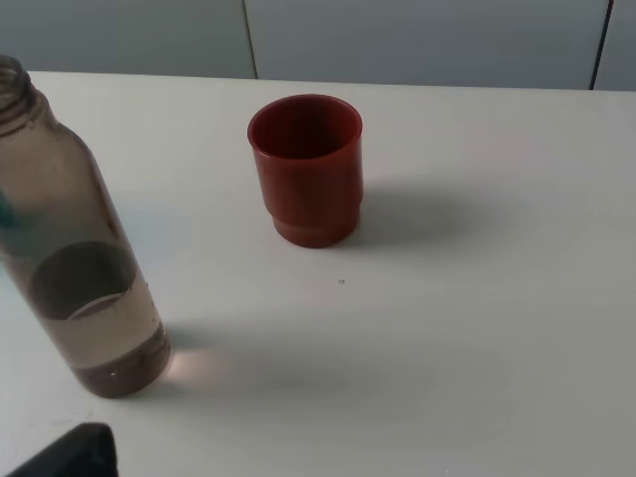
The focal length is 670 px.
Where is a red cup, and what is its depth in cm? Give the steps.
Pixel: (305, 136)
Endpoints: (304, 95), (306, 246)
Span in the image = √((306 − 304)² + (246 − 95)²) = 151 px
Actual span ≈ 11.3 cm
Distance from the camera = focal length × actual span / span in the image = 670 × 11.3 / 151 = 50.1 cm
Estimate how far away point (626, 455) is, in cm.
39.5
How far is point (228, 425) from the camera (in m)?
0.42
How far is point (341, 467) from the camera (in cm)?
39.6
